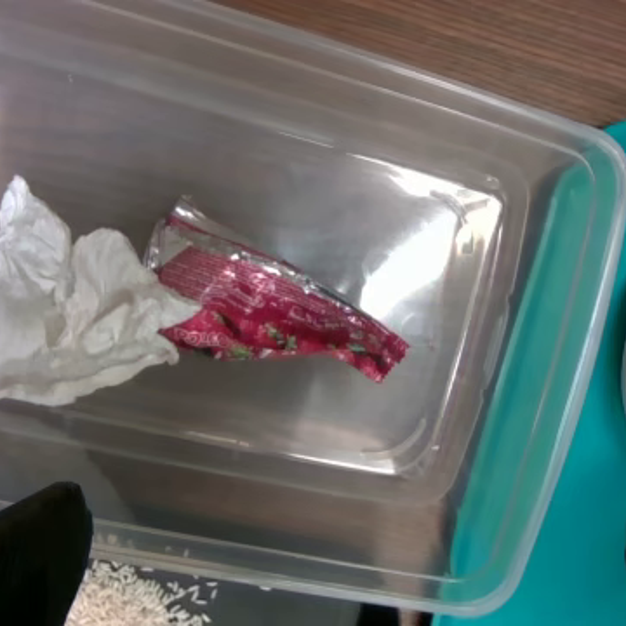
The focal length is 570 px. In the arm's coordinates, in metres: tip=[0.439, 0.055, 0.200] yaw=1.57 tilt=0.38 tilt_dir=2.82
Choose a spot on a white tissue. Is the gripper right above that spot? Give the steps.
White tissue: pixel (84, 306)
Where the gripper would land: (313, 352)
Error right in the picture ≈ -0.097 m
Error up in the picture ≈ 0.023 m
Picture right, in the arm's axes = (cos(yaw), sin(yaw)) = (cos(1.57), sin(1.57)) = (0.001, 1.000)
Picture up, in the arm's axes = (-sin(yaw), cos(yaw)) = (-1.000, 0.001)
Move = error right × picture right + error up × picture up = -0.097 × (0.001, 1.000) + 0.023 × (-1.000, 0.001) = (-0.023, -0.097) m
Target = tip + move = (0.439, 0.055) + (-0.023, -0.097) = (0.416, -0.042) m
Distance to move = √((-0.023)² + (-0.097)²) = 0.100 m
Lined up (within 0.02 m)? 0.100 ≥ 0.02, so no
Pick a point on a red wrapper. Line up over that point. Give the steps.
Red wrapper: pixel (273, 315)
Where the gripper would land: (313, 352)
Error right in the picture ≈ -0.018 m
Error up in the picture ≈ 0.018 m
Picture right, in the arm's axes = (cos(yaw), sin(yaw)) = (cos(1.57), sin(1.57)) = (0.001, 1.000)
Picture up, in the arm's axes = (-sin(yaw), cos(yaw)) = (-1.000, 0.001)
Move = error right × picture right + error up × picture up = -0.018 × (0.001, 1.000) + 0.018 × (-1.000, 0.001) = (-0.018, -0.018) m
Target = tip + move = (0.439, 0.055) + (-0.018, -0.018) = (0.421, 0.037) m
Distance to move = √((-0.018)² + (-0.018)²) = 0.025 m
Lined up to begin with (within 0.02 m)? 0.025 ≥ 0.02, so no
